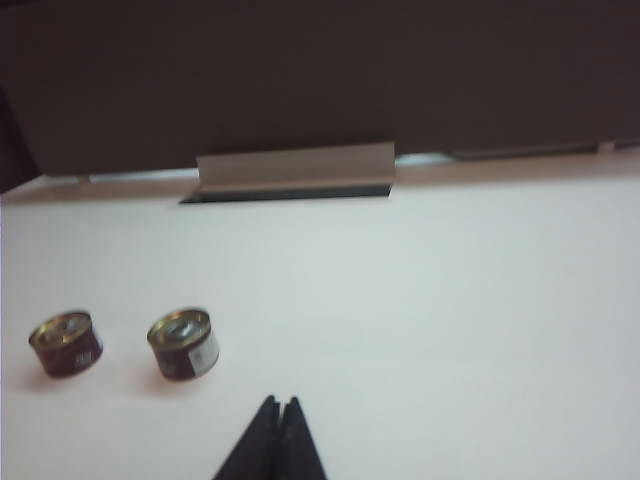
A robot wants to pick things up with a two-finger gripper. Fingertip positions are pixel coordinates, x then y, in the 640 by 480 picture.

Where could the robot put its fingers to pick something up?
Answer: [[30, 373], [111, 332]]

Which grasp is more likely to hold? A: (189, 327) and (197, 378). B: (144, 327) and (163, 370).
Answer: A

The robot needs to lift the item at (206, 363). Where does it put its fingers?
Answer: [[144, 370], [228, 335]]

